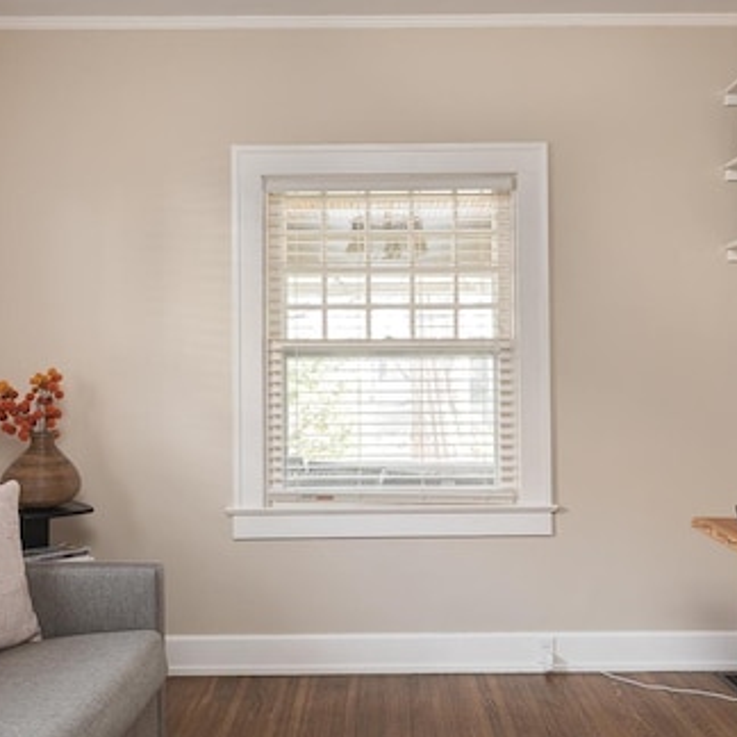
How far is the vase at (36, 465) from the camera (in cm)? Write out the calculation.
Opposite edges: (30, 436), (70, 503)
Physical span ≈ 30.0 cm
Span in the image = √((70 - 30)² + (503 - 436)²) = 78 px
Focal length ≈ 820 px
Distance from the camera = focal length × physical span / span in the image = 820 × 30.0 / 78 = 315.4 cm
